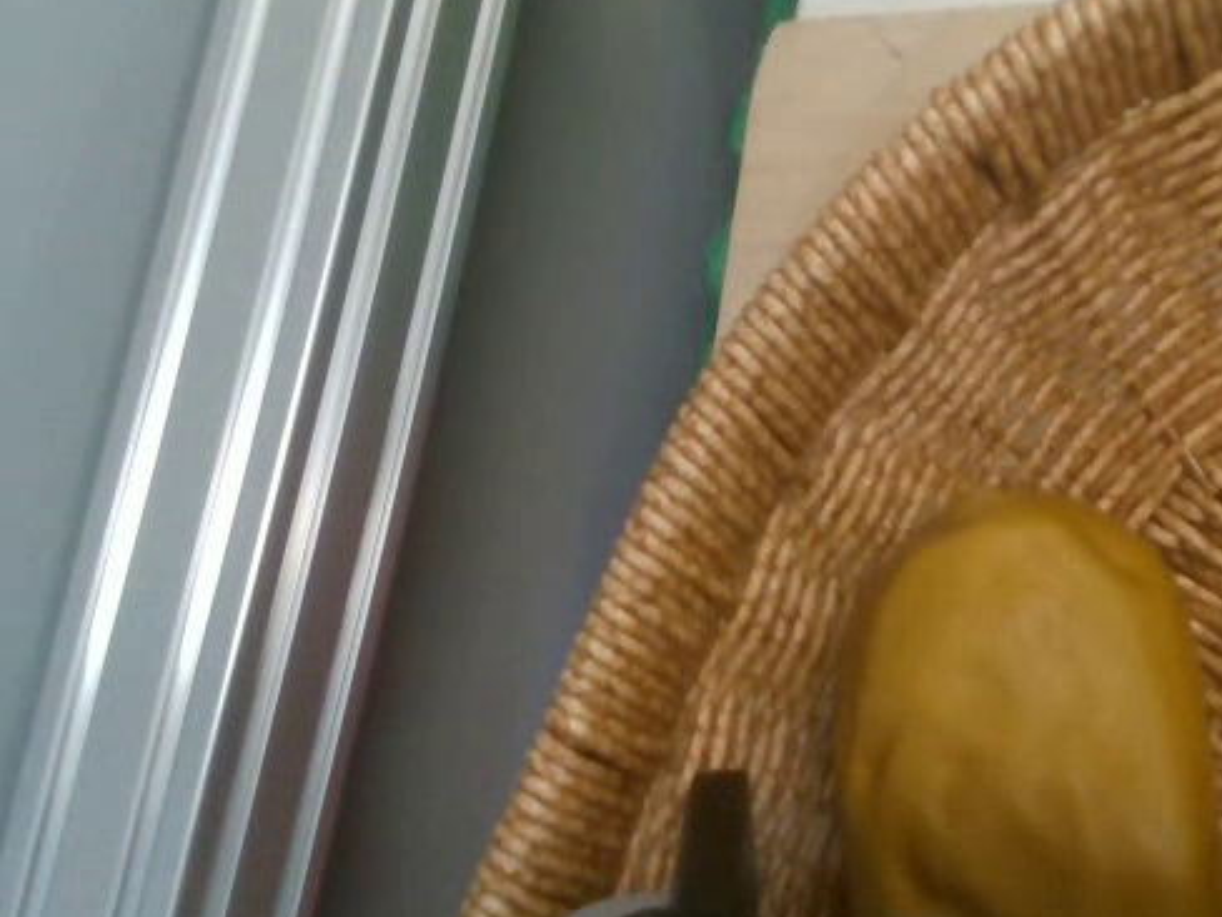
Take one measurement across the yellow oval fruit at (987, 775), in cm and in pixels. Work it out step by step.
Actual span ≈ 4.9 cm
Edge pixels: (834, 792), (1212, 752)
Span in pixels = √((1212 − 834)² + (792 − 752)²) = 380 px
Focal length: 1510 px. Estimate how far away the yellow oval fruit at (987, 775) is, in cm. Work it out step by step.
Distance = focal length × actual span / span in pixels = 1510 × 4.9 / 380 = 19.5 cm
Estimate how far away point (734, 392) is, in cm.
20.6
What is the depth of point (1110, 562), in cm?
20.2
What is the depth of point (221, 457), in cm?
41.3
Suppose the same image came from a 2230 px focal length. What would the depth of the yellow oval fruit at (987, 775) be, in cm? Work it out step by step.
Distance = focal length × actual span / span in pixels = 2230 × 4.9 / 380 = 28.8 cm
